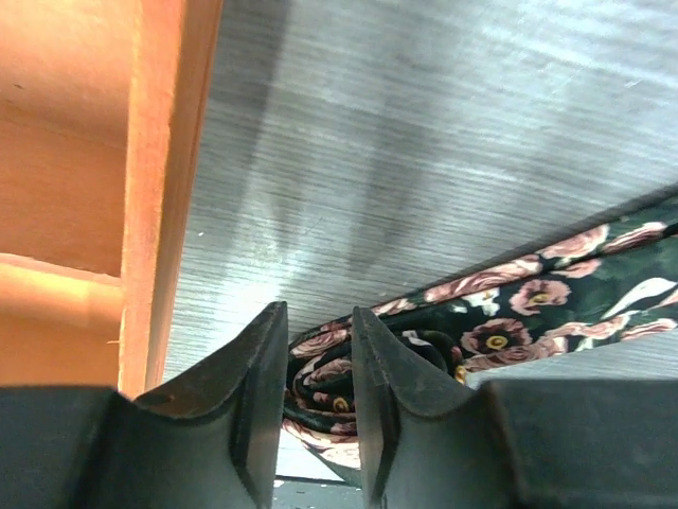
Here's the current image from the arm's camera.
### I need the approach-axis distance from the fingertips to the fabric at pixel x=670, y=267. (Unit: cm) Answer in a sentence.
The forward distance from the fingertips along the approach axis to the fabric is 0.8 cm.

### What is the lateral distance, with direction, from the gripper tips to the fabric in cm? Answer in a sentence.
Seen from the wrist camera, the fabric is offset from the fingertips by 11.2 cm right.

